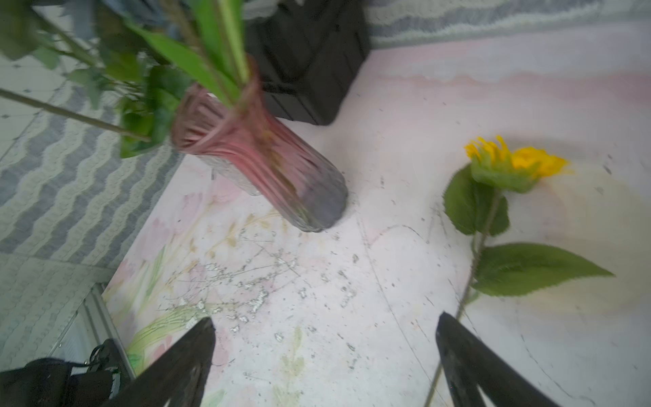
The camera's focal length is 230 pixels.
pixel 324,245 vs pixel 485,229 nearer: Pixel 485,229
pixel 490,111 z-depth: 30.0 cm
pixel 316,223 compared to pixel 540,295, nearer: Pixel 540,295
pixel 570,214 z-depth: 22.4 cm
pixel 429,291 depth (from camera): 25.4 cm
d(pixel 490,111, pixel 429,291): 23.2 cm
